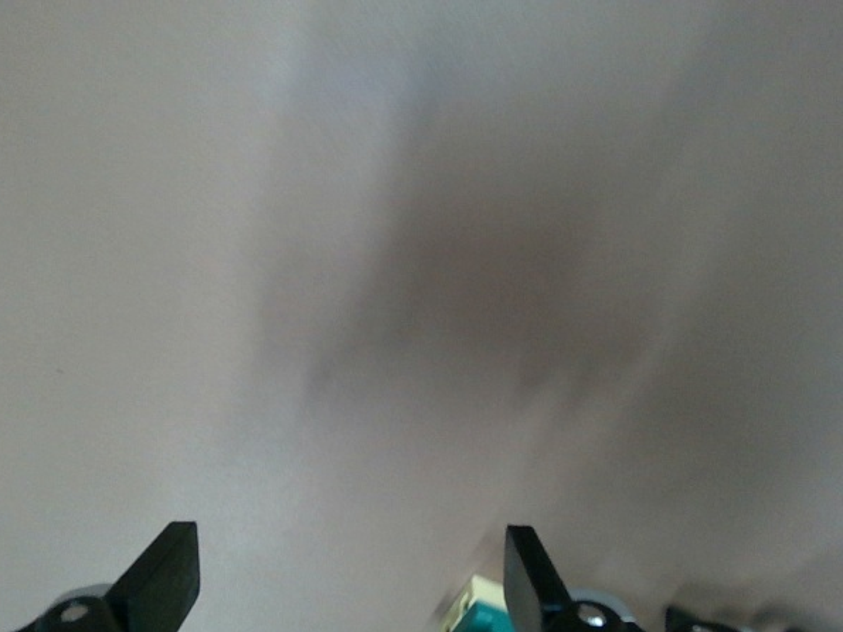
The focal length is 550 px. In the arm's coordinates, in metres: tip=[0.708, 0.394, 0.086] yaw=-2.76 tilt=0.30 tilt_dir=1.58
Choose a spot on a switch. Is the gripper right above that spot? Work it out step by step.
Switch: at (472, 627)
Spot straight below the gripper: (389, 395)
Offset right in the picture ≈ 0.041 m
Offset up in the picture ≈ -0.118 m
Picture right, in the arm's axes = (cos(yaw), sin(yaw)) = (cos(-2.76), sin(-2.76)) = (-0.928, -0.372)
Picture up, in the arm's axes = (-sin(yaw), cos(yaw)) = (0.372, -0.928)
Move = offset right · picture right + offset up · picture up = 0.041 · (-0.928, -0.372) + (-0.118) · (0.372, -0.928) = (-0.082, 0.094) m
New position = tip + move = (0.708, 0.394) + (-0.082, 0.094) = (0.626, 0.488) m
Length of the move = √((-0.082)² + 0.094²) = 0.125 m
Lined up (within 0.02 m)? 0.125 ≥ 0.02, so no
